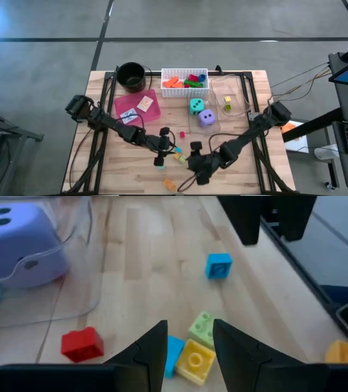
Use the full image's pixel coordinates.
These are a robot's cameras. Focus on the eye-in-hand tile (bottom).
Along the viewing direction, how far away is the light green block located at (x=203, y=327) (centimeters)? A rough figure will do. Somewhere near 20 centimeters.
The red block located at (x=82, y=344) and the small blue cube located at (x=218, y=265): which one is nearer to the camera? The red block is closer to the camera.
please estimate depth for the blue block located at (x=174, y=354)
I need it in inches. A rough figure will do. It's 7 inches away.
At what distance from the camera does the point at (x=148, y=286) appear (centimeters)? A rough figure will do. Roughly 26 centimeters from the viewpoint.
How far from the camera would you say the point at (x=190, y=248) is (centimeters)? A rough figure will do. The camera is 31 centimeters from the point at (x=190, y=248).
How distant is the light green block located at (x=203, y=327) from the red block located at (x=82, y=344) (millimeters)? Looks like 125 millimeters.
